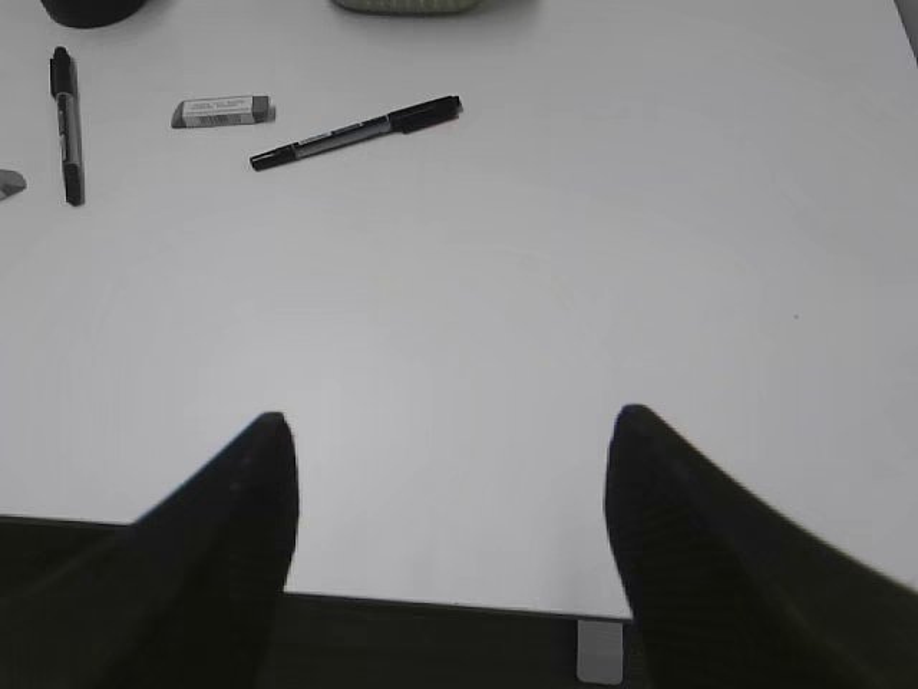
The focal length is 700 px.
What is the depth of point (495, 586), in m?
0.316
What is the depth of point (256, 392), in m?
0.363
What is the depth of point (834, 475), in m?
0.338
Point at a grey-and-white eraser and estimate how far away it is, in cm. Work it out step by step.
Position in the image: (234, 108)
Edges: (173, 115), (270, 108)
Size in the image = √((270 − 173)² + (115 − 108)²) = 97 px
Real size ≈ 6.2 cm
Depth = focal length × real size ÷ size in the image = 700 × 6.2 ÷ 97 = 44.7 cm
